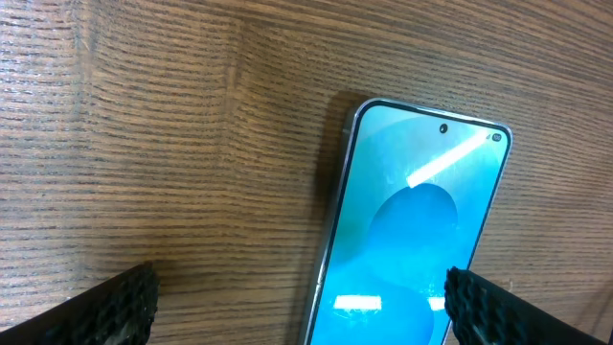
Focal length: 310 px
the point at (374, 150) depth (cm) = 10
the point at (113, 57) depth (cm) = 8
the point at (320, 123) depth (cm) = 10
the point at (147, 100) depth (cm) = 9
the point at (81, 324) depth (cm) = 7
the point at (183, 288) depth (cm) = 10
